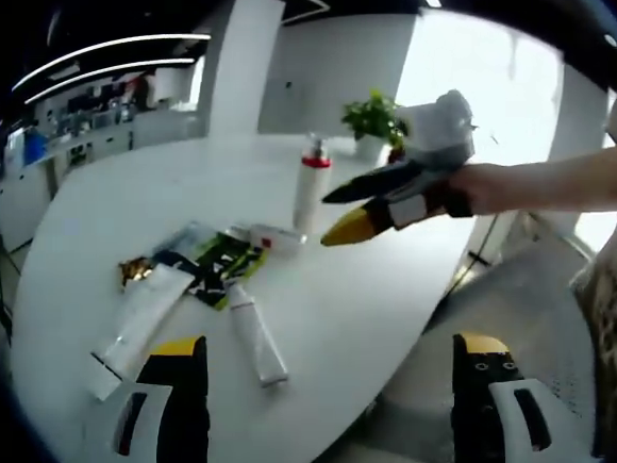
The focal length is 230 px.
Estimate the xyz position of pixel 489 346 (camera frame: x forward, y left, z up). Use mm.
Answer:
(68, -83, -52)

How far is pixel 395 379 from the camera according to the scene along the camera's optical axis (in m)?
0.185

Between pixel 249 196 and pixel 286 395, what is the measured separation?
0.401 m

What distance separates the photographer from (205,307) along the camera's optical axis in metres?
0.223

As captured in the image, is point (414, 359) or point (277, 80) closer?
point (414, 359)

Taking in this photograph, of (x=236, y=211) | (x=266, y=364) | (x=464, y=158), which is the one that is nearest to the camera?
(x=266, y=364)

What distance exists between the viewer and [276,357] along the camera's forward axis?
0.167 metres

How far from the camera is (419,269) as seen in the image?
1.133ft

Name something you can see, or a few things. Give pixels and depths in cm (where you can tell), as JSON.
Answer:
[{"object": "small clear bottle", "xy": [277, 236]}, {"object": "big tube", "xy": [142, 320], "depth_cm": 16.5}, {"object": "white table", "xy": [376, 288], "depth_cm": 29.2}, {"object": "thin tube", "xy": [256, 334], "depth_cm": 18.2}, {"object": "potted plant", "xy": [373, 118], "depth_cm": 93.0}]

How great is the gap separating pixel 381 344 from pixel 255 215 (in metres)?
0.303

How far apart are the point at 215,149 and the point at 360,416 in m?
0.922

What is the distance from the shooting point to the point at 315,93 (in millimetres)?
2634

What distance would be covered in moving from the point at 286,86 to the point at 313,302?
11.177ft

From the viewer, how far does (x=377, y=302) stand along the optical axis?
26.9 centimetres

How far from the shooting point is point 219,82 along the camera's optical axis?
2.060 meters

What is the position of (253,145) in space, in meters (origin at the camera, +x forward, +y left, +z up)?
(0.928, 0.245, 0.381)

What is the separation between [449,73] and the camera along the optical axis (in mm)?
1573

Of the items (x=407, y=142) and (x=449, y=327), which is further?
(x=449, y=327)
